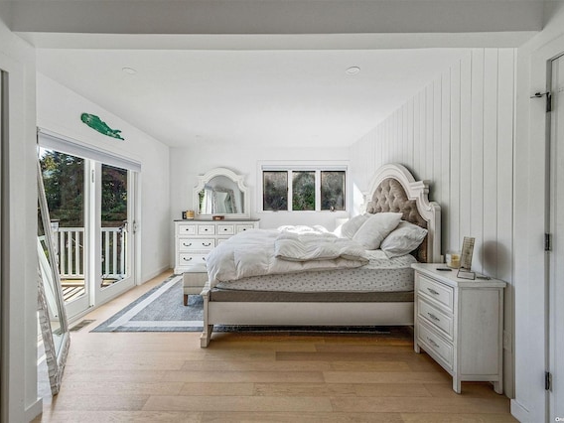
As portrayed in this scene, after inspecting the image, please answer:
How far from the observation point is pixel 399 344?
90.8 inches

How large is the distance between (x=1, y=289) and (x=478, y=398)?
2.71 m

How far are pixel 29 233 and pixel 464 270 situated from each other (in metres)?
2.64

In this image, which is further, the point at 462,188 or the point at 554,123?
the point at 462,188

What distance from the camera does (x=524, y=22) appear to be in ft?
4.66

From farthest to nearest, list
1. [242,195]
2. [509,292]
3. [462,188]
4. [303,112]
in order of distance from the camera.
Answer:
[242,195], [303,112], [462,188], [509,292]

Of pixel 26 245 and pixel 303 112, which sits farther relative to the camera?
pixel 303 112

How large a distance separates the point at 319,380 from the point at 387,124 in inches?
120

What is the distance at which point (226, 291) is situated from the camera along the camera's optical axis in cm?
229

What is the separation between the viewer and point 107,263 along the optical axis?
3415 millimetres

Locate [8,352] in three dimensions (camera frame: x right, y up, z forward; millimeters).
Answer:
(-1366, -705, 1306)

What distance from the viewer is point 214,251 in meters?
2.50

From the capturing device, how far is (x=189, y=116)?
3.44 m

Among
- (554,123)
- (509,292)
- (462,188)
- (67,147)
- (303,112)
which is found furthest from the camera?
(303,112)

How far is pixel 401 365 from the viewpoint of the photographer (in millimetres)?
1995

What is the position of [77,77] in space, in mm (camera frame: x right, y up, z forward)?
(-1837, 1199, 2374)

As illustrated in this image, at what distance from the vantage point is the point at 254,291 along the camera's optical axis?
2298 millimetres

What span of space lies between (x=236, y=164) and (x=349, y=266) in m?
3.50

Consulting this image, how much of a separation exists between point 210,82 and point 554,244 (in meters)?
2.67

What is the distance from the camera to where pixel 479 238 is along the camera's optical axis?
196 cm

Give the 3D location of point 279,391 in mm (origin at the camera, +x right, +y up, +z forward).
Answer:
(-20, -1124, 1694)

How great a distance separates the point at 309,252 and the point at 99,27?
78.5 inches

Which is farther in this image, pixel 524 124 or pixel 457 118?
pixel 457 118
